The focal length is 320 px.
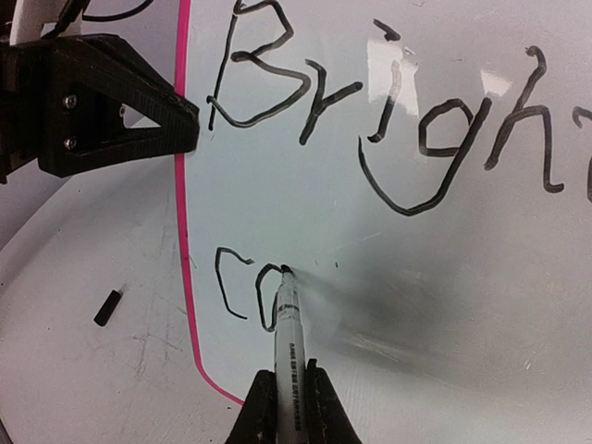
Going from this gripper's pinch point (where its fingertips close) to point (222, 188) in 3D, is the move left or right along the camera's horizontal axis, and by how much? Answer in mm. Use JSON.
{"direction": "left", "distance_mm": 32}

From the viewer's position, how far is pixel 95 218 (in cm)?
39.7

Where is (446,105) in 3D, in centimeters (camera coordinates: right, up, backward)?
(5.0, 3.6, -8.8)

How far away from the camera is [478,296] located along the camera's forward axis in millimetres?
105

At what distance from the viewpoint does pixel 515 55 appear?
7.2cm

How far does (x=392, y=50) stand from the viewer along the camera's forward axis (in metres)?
0.089

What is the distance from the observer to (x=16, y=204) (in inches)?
16.03

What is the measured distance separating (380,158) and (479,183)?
0.035 m

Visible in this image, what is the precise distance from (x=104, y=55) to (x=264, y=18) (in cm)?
7.4

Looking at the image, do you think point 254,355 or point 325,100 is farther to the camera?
point 254,355

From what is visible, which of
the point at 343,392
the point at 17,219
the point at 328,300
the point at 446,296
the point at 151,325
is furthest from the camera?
the point at 17,219

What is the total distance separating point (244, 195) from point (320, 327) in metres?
0.071

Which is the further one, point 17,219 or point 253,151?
point 17,219

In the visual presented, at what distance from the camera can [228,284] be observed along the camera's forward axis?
0.530 feet

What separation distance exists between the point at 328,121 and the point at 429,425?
16.5cm

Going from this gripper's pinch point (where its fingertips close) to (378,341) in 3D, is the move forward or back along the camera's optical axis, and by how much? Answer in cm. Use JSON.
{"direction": "forward", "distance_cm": 4.0}

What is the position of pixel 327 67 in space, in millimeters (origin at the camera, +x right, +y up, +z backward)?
(13, 52, -100)

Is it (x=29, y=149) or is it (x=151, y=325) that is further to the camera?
(x=151, y=325)

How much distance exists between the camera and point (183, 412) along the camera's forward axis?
229mm

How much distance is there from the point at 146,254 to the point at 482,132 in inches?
13.79

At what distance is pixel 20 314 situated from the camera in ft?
0.996

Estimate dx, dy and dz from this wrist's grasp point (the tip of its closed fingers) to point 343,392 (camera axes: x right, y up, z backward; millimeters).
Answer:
(28, -44, -64)

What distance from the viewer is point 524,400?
110mm

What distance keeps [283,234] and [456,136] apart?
0.078 metres

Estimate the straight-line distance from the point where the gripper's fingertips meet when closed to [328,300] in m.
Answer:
0.049

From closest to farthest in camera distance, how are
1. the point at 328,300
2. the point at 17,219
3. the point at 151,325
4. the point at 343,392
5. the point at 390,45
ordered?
the point at 390,45
the point at 328,300
the point at 343,392
the point at 151,325
the point at 17,219

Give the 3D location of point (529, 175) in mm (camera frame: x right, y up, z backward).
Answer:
(78, 15, -83)
